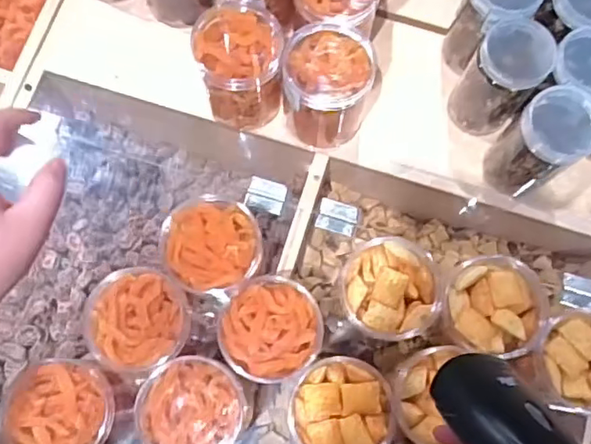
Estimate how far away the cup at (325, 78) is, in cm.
58.0
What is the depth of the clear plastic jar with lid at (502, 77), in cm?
57.5
